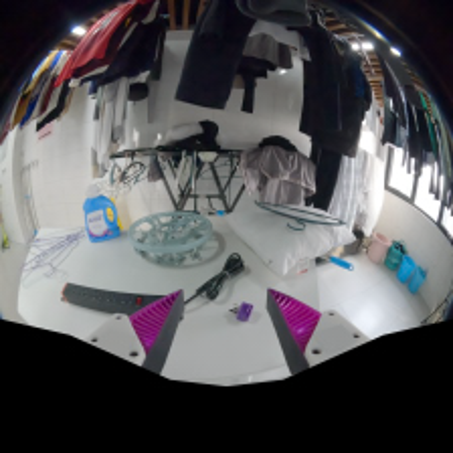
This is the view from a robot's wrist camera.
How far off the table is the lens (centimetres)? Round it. 36 centimeters
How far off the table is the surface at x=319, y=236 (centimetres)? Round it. 12 centimeters
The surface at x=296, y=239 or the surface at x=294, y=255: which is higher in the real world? The surface at x=296, y=239
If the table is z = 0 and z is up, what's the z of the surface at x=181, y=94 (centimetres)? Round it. 49 centimeters
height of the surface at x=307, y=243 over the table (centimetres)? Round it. 11 centimeters
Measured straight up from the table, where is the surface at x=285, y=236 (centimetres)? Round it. 12 centimeters
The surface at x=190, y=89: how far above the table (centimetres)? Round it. 51 centimeters
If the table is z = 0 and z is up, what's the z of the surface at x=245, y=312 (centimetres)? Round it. 3 centimeters
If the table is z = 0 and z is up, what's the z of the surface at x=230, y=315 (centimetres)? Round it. 0 centimeters
